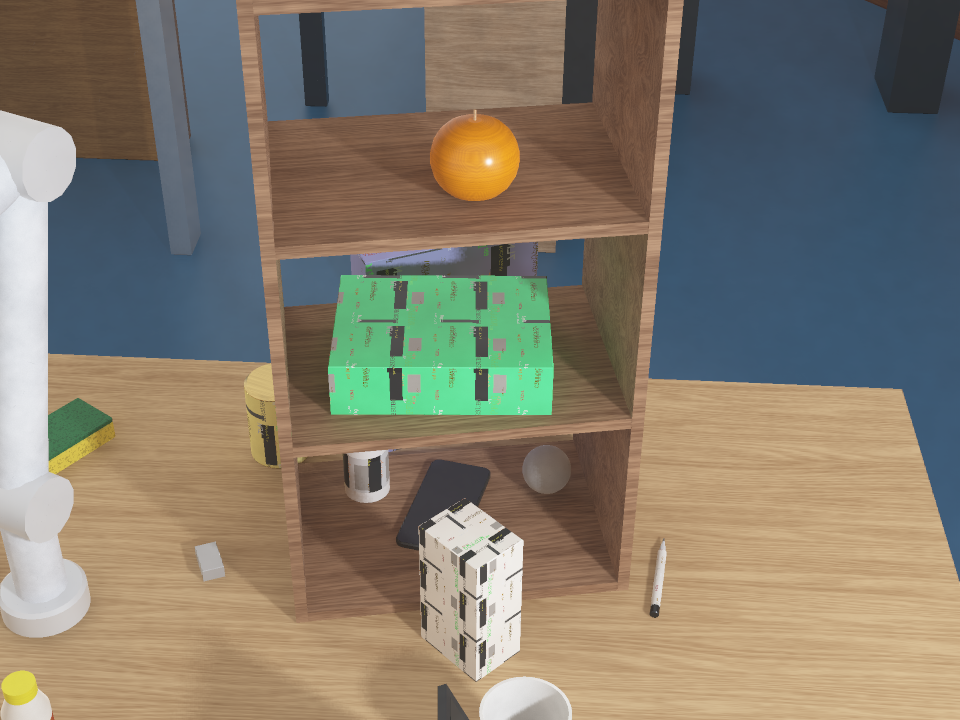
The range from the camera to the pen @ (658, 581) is 5.1 ft.
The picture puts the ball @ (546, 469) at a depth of 5.4 ft.
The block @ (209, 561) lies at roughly 5.2 ft from the camera.
